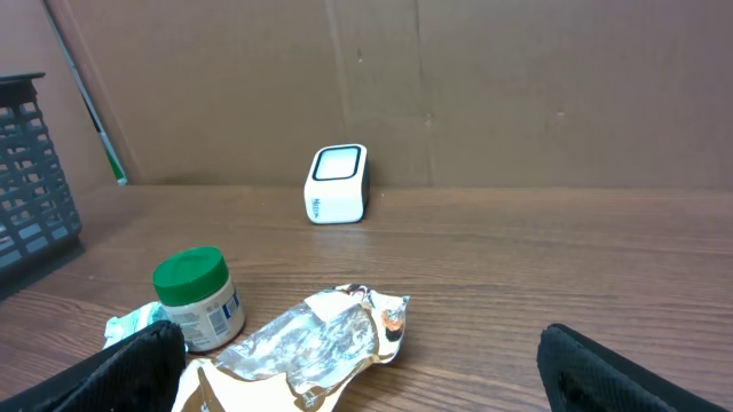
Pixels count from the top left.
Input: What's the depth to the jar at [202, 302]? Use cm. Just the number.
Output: 33
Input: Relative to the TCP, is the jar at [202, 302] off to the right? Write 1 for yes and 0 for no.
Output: 0
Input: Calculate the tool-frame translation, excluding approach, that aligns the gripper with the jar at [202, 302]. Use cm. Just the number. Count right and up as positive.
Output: -15, -15
